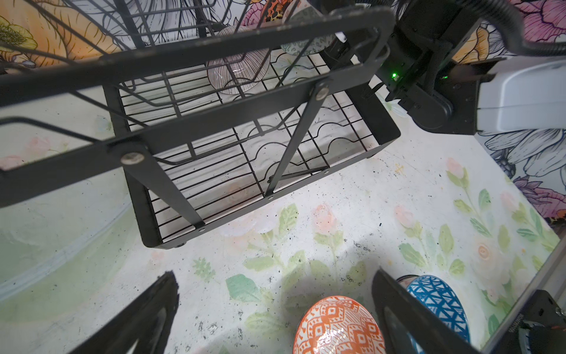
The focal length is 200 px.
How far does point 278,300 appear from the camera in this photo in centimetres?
28.5

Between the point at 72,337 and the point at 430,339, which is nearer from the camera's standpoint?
the point at 430,339

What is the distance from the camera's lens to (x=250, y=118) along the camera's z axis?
0.104 metres

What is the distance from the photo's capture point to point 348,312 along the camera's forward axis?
269 millimetres

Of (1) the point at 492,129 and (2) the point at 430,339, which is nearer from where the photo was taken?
(2) the point at 430,339

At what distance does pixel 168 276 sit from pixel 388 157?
43.3cm

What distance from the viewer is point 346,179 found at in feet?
1.227

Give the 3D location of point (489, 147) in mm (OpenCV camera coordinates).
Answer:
(555, -55, 516)

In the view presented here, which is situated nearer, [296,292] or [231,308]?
[231,308]

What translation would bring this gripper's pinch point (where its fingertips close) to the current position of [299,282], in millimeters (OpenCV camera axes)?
(35, 106, 204)

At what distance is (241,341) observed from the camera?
0.261 m

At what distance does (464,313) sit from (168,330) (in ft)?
1.159

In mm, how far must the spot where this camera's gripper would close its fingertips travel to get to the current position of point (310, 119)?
93

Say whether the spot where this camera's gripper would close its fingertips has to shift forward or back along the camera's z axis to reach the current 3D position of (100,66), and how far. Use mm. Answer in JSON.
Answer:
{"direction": "back", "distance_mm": 40}

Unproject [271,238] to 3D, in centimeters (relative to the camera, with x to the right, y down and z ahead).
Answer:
(-0.7, 10.0, 31.3)

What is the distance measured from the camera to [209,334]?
25.7cm

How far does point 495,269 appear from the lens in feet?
1.201

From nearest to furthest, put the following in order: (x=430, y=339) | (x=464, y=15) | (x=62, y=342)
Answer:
1. (x=430, y=339)
2. (x=464, y=15)
3. (x=62, y=342)

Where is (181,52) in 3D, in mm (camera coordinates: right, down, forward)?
(-29, -34, 61)

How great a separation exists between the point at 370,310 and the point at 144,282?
1.071ft

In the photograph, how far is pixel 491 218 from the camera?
40.4cm

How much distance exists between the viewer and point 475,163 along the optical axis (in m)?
0.450

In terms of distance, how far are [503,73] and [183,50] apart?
279mm

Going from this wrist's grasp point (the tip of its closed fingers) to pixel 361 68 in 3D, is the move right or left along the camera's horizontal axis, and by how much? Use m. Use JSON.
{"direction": "right", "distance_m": 0.051}

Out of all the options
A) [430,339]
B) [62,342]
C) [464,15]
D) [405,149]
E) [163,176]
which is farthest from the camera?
[405,149]

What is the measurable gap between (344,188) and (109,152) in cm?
34.9

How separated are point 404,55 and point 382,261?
0.289 m
